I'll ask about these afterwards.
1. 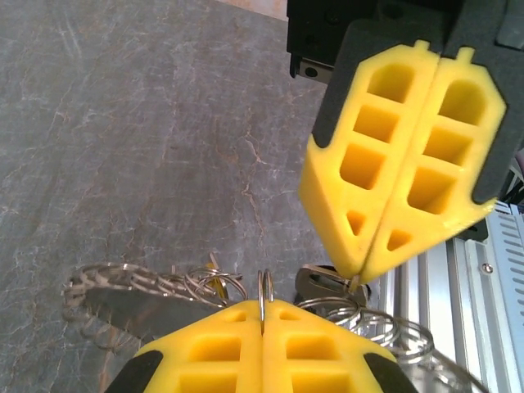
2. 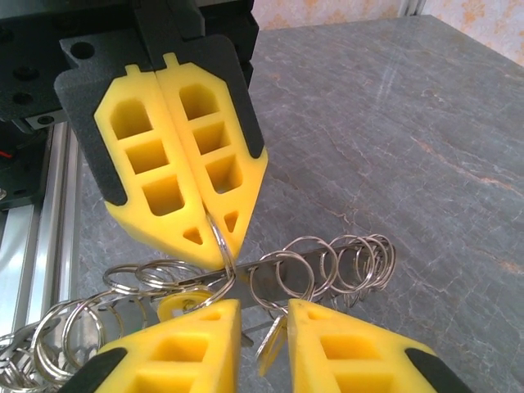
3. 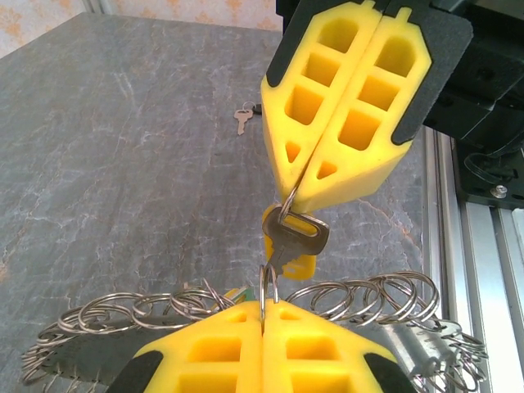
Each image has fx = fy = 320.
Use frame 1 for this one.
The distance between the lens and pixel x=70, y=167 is 30 centimetres.
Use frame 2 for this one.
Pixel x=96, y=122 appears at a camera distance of 9 centimetres.
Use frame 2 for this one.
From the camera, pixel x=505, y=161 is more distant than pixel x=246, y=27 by 24 centimetres.
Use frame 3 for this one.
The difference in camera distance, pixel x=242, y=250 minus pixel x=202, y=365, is 24 centimetres.
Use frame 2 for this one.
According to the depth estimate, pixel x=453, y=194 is 34 centimetres from the camera.
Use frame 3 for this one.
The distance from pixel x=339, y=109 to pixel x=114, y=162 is 34 centimetres.
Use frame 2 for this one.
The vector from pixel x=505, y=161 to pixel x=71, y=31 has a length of 45 centimetres.
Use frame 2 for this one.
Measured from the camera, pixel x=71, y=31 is 9 centimetres away.
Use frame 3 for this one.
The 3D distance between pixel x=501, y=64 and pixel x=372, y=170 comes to 7 centimetres.
